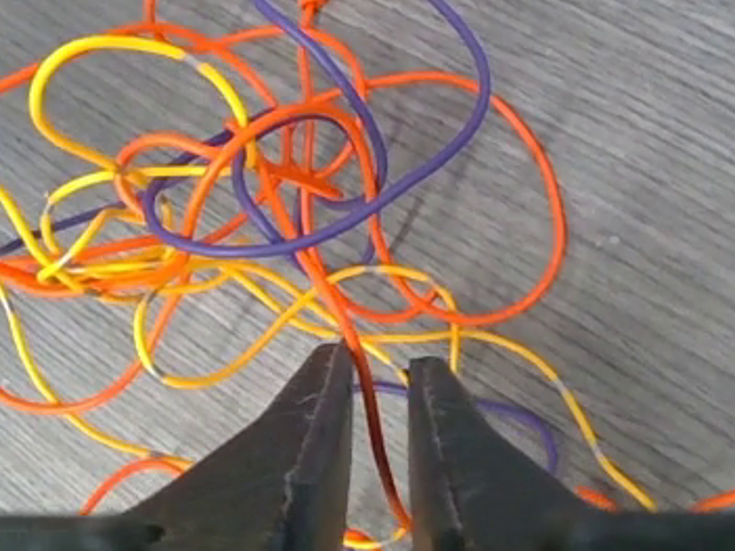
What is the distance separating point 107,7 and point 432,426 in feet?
0.534

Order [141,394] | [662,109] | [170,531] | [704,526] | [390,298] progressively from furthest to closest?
[141,394] → [390,298] → [662,109] → [170,531] → [704,526]

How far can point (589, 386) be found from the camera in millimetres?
181

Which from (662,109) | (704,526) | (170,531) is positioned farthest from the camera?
(662,109)

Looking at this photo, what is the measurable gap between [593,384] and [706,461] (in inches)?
1.02

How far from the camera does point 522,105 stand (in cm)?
18.7

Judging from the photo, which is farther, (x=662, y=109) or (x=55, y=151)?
(x=55, y=151)

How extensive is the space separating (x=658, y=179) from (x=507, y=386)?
0.052 metres

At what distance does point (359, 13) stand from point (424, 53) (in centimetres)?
1.8

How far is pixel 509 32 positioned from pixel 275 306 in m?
0.079

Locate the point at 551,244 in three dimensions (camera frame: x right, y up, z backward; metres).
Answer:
(0.038, 0.006, -0.185)

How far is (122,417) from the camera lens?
222 millimetres

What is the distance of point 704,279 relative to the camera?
0.570ft

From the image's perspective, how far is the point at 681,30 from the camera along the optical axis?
176mm

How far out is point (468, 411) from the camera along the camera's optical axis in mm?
113

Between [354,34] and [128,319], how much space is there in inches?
3.43

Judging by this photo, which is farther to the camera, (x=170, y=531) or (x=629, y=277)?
(x=629, y=277)

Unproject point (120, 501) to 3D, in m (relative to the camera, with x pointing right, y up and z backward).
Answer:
(-0.060, -0.055, -0.222)

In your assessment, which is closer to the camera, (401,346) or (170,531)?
(170,531)

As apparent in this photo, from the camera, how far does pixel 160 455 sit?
8.58 inches

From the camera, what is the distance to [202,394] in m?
0.214

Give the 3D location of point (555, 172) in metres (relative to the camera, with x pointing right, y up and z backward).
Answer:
(0.039, 0.021, -0.184)

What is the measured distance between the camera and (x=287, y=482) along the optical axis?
0.292ft
